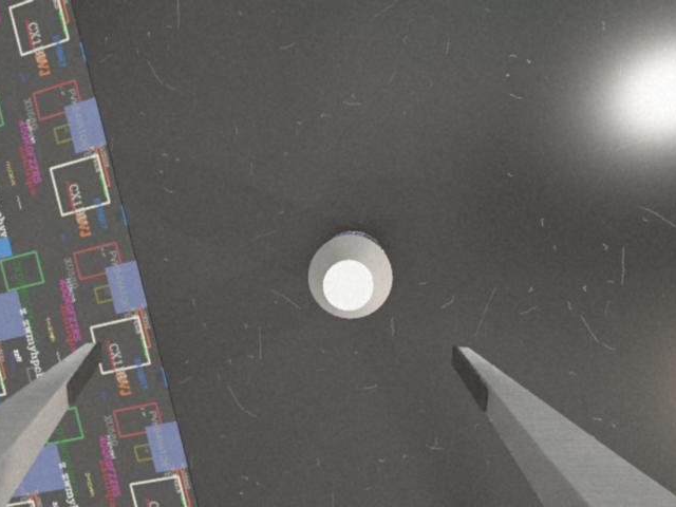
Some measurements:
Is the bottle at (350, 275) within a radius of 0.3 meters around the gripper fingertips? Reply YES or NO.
YES
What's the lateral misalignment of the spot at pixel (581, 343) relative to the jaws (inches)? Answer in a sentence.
The left/right gap between the gripper fingers and the spot at pixel (581, 343) measures 10.1 inches to the right.
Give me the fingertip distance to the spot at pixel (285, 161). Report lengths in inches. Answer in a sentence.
The gap from the gripper tips to the spot at pixel (285, 161) is around 14.6 inches.
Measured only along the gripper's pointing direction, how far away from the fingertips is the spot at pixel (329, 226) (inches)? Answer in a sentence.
To be level with the spot at pixel (329, 226), the gripper must still advance 13.9 inches.
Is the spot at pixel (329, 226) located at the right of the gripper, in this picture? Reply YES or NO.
YES
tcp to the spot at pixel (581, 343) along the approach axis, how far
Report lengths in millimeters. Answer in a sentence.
The along-axis distance from the fingertips to the spot at pixel (581, 343) works out to 304 millimeters.
